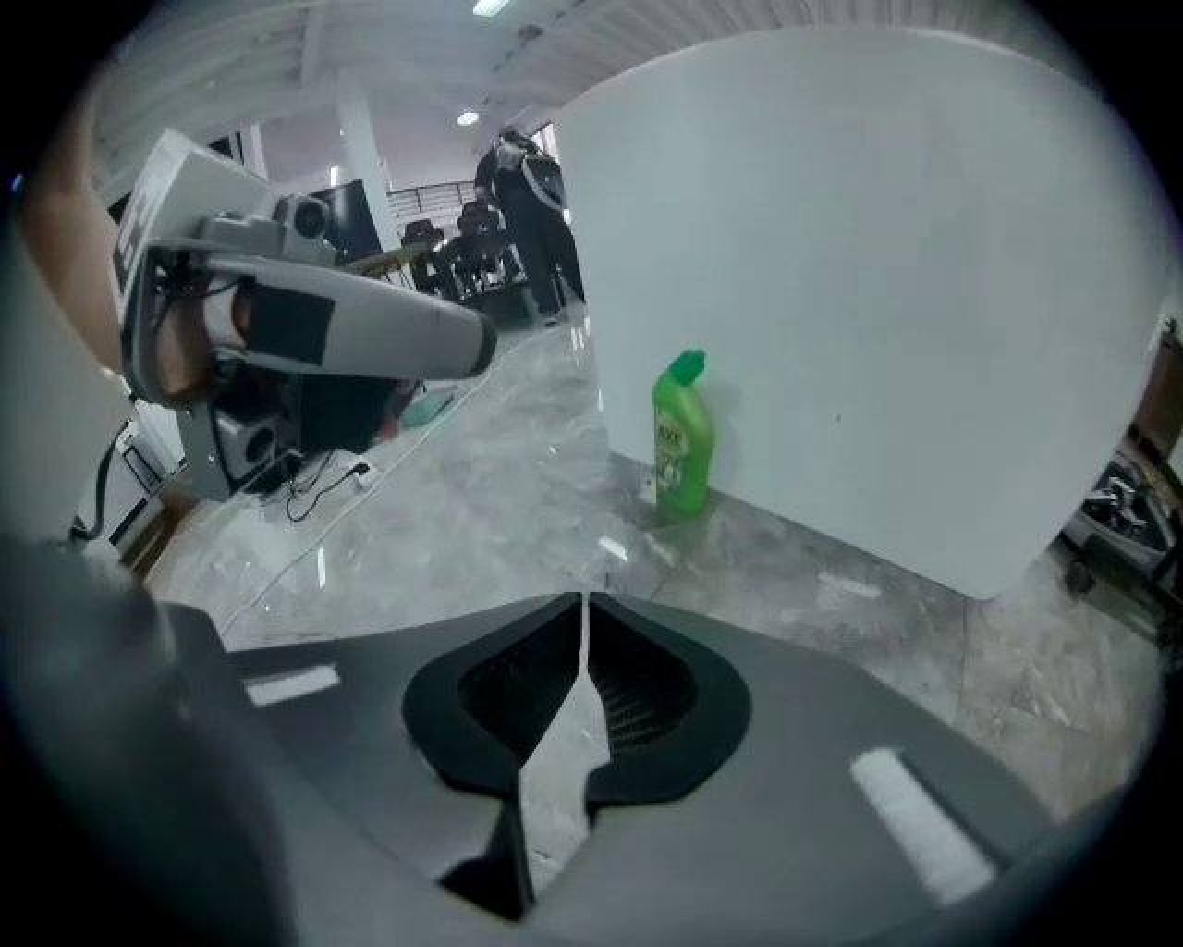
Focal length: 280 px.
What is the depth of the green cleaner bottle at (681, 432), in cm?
30.9
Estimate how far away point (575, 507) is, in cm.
40.5
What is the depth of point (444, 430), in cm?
68.8
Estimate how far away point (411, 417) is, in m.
0.749
